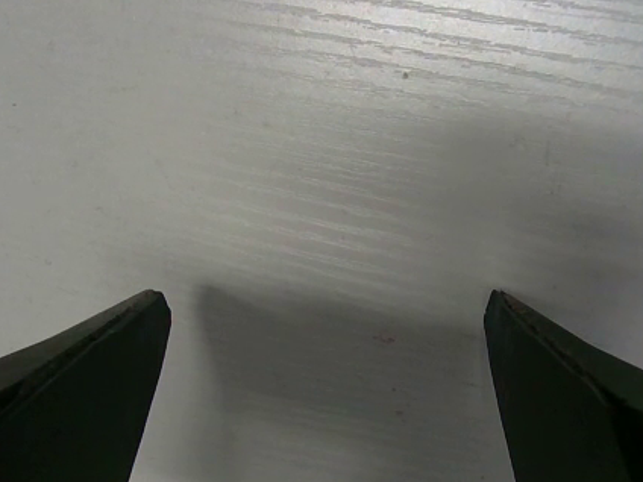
### The point at [478, 199] further away than the point at [276, 402]? Reply YES or NO.
NO

### Does the point at [449, 79] lie beyond 0.06 m of the camera? Reply YES or NO.
YES

### I wonder if the point at [260, 453] is further away from the camera than the point at [590, 419]. Reply YES or NO.
YES

### how far away is the point at [546, 449] from the camera in this shot
0.104 m

### depth from camera for the point at [70, 122]
0.166 m

### How much distance lies between the point at [70, 122] and the point at [260, 453], point to point?
0.108 m

